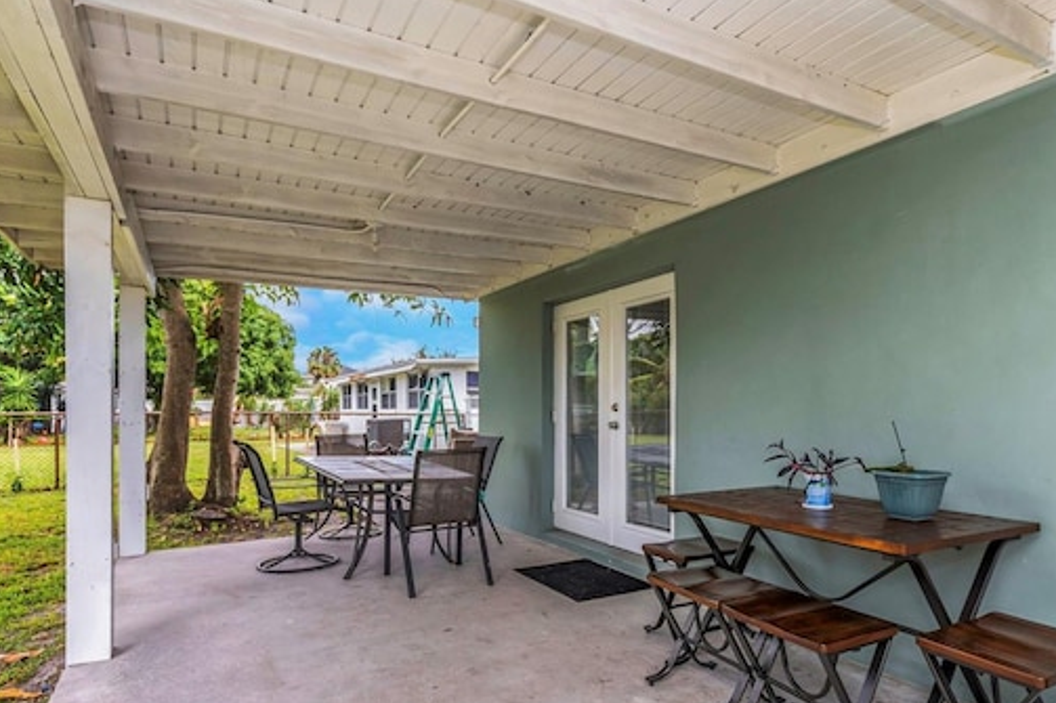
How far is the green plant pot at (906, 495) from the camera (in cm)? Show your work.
Endpoints: (872, 474), (949, 475)
True span ≈ 28.2 cm
Apparent span = √((949 - 872)² + (475 - 474)²) = 77 px
Focal length ≈ 640 px
Depth = focal length · true span / apparent span = 640 · 28.2 / 77 = 234.4 cm
